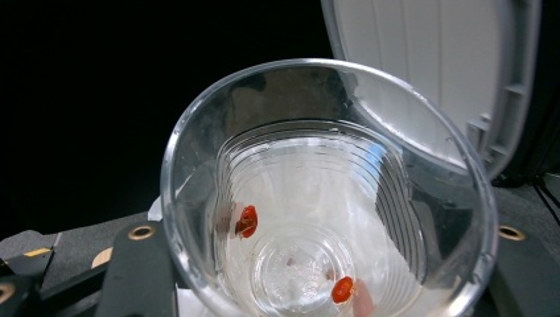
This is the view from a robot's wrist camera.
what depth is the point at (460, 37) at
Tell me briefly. Its depth is about 0.169 m.
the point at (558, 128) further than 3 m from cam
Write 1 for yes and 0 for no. 0
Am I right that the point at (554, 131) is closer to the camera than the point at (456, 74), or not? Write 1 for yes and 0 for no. 0
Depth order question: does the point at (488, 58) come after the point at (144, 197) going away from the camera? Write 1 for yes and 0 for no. 0
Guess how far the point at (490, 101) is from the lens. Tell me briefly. Estimated at 0.164 m.
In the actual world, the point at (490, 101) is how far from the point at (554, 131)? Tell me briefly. Straight line: 1.705 m.
